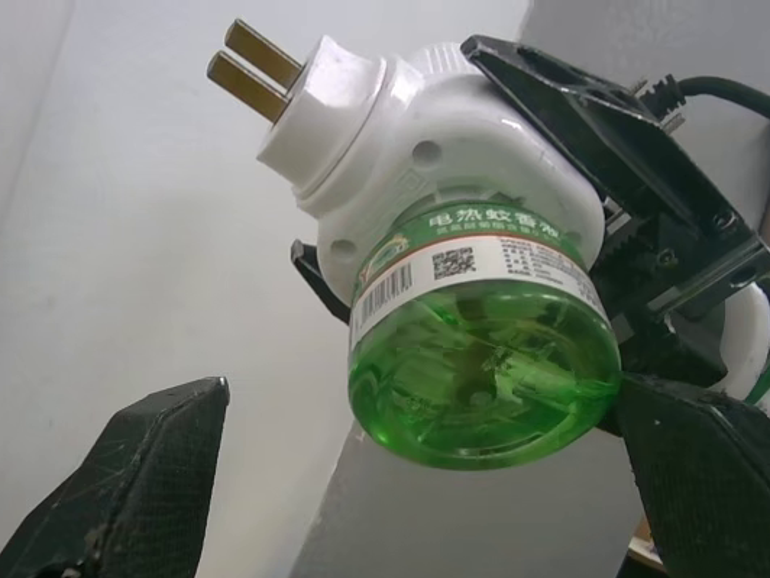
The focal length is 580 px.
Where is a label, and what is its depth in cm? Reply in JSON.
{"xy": [468, 242], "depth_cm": 9.1}
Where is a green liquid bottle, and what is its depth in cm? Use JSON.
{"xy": [487, 362], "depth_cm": 9.5}
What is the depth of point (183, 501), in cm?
8.0
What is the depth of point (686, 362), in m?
0.13
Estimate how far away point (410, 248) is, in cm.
9.7
